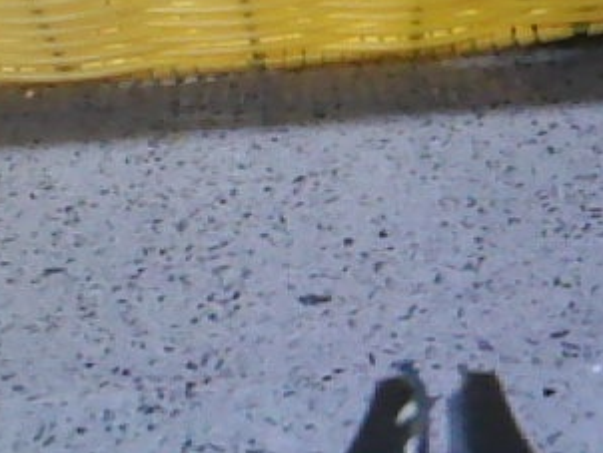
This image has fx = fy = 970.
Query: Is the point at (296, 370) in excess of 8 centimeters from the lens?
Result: Yep
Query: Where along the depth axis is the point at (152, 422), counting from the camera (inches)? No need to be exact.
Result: 7 inches
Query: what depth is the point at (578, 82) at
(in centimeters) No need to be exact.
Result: 24 centimeters
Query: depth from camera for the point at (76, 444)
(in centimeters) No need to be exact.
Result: 18 centimeters
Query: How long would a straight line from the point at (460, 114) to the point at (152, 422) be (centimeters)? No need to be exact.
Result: 11 centimeters
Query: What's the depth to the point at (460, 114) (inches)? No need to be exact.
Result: 9 inches
